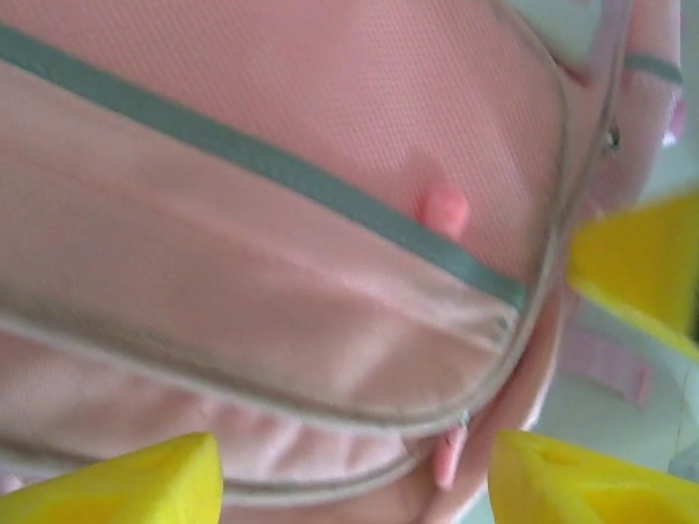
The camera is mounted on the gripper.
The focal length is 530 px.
Is the distance from the camera to the spot at (217,2) greater than the distance to the spot at (11,387)? True or false?
Answer: True.
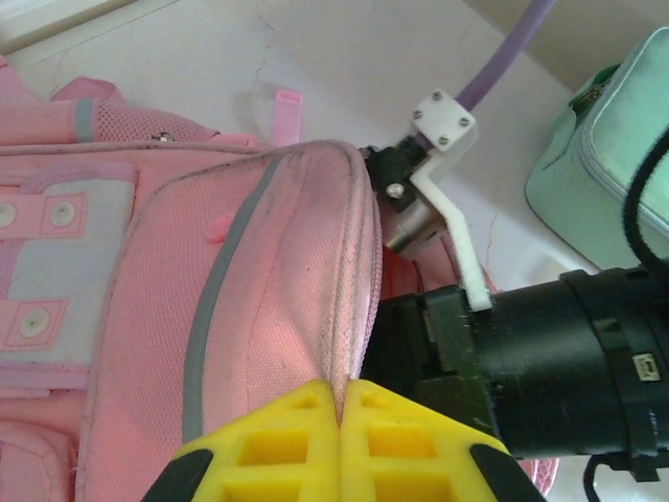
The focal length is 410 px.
Is the distance from the camera to the spot at (310,313) greater than the distance to the spot at (123,352)? True or false?
Answer: False.
